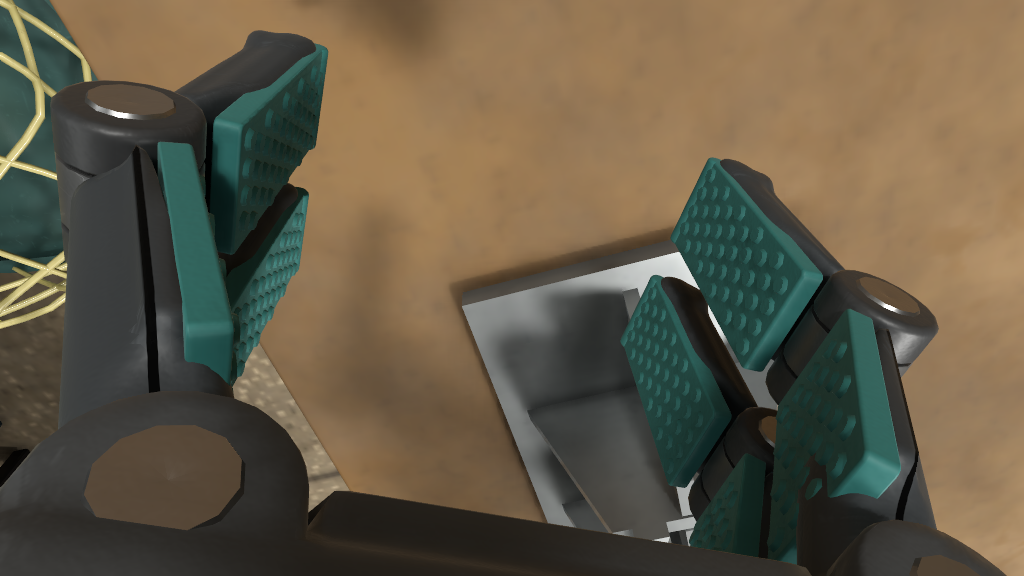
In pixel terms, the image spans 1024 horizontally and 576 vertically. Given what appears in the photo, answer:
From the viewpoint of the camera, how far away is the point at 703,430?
0.373ft

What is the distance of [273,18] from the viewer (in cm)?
20.5

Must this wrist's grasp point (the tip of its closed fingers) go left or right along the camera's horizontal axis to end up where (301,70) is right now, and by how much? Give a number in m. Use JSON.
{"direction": "left", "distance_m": 0.031}

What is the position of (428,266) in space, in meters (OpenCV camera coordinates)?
(-0.034, -0.009, 0.257)

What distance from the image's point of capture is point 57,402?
1.422 metres

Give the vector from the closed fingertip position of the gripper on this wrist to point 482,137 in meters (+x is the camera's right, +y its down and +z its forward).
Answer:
(-0.007, -0.044, 0.100)

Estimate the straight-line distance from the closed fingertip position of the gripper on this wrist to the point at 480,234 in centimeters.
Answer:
12.2

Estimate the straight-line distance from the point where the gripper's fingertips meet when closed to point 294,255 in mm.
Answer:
43

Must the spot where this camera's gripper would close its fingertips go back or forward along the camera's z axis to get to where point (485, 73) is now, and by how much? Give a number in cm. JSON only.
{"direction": "forward", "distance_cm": 8.7}

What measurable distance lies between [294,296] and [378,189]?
0.203 ft

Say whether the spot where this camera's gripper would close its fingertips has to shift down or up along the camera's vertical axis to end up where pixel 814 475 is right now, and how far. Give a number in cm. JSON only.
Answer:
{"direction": "down", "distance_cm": 3.0}

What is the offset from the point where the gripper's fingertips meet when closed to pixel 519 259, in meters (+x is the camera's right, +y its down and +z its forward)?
(0.006, -0.002, 0.128)

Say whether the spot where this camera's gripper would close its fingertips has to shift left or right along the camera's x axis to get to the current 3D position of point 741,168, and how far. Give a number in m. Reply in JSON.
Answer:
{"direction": "right", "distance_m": 0.049}

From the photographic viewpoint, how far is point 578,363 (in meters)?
0.274

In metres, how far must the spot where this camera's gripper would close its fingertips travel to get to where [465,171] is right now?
0.112

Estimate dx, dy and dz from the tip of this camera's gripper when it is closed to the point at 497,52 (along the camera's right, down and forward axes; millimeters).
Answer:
(-2, -69, 84)

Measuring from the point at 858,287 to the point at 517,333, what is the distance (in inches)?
7.02

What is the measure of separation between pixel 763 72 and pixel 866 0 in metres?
0.037

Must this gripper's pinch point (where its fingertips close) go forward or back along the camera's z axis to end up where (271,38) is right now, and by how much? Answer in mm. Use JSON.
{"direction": "back", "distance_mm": 19}

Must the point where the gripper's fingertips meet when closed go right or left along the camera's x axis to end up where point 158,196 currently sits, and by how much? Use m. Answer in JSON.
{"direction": "left", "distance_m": 0.031}
